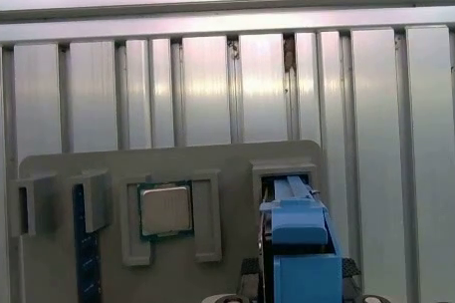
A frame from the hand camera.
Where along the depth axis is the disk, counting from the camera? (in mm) I'd estimate 136 millimeters.
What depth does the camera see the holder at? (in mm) It's about 269 millimeters away.
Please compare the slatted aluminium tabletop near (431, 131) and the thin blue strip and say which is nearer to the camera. The thin blue strip, by the look of it.
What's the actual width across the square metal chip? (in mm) Looks like 32 millimeters.
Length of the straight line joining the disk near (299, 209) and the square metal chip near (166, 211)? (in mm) My estimate is 148 millimeters.
